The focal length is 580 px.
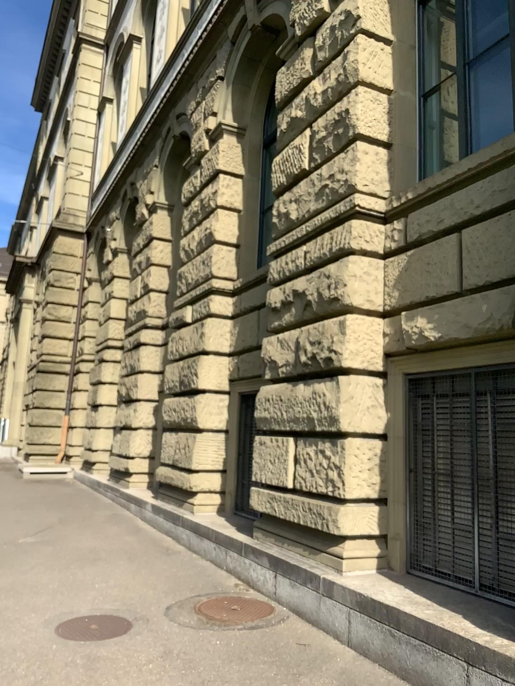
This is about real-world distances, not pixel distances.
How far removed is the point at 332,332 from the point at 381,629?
227 cm

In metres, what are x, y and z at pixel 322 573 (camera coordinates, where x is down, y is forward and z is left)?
(1.78, 4.30, -0.49)

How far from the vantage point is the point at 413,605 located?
3639 millimetres

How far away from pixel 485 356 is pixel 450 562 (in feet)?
5.04

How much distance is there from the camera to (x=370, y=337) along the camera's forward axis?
475cm

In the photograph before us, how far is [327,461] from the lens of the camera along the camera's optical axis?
4723 millimetres

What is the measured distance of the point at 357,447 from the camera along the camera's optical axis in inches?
178

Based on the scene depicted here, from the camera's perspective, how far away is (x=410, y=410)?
15.2 feet

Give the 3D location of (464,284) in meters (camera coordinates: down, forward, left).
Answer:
(-0.36, 4.06, -1.46)

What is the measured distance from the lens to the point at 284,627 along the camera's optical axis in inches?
163

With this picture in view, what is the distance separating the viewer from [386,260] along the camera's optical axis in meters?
4.89

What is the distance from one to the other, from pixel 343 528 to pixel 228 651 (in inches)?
49.9

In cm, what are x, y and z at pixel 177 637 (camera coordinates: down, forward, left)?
(203, 388, 53)

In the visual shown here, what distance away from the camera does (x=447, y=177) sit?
4.29 meters

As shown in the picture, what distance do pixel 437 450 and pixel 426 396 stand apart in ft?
1.38

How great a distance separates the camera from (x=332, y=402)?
475cm
